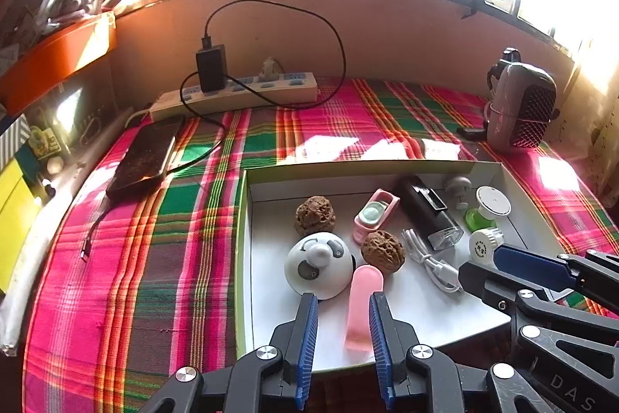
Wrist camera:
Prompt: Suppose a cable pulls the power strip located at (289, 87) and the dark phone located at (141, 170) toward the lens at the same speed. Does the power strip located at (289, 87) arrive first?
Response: No.

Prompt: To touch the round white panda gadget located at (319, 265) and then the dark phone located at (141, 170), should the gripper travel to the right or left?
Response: Left.

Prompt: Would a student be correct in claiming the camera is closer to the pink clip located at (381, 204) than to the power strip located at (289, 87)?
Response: Yes.

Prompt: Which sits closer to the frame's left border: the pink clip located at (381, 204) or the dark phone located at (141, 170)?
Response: The dark phone.

